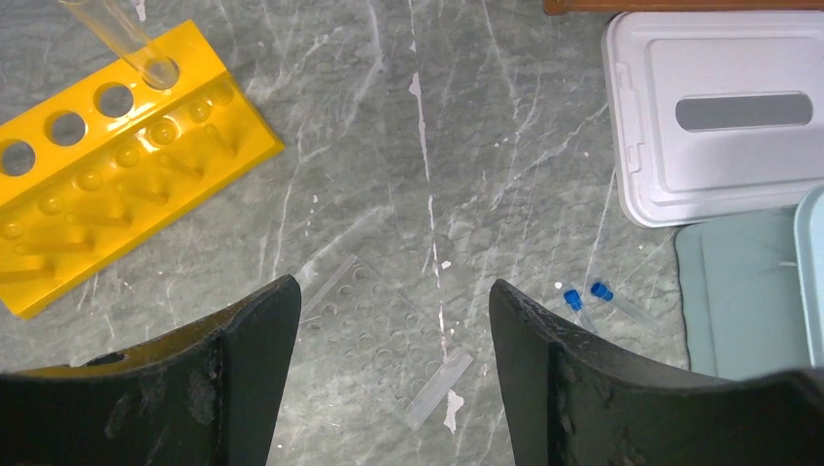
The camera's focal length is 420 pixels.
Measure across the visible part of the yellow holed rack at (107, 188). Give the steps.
Actual span ~ 11.4 cm
Edge pixels: (57, 95), (150, 235)
Span in pixels = sqrt((150 - 57)**2 + (235 - 95)**2) = 168 px
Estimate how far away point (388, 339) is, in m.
0.367
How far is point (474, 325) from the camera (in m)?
0.382
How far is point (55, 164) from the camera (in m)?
0.245
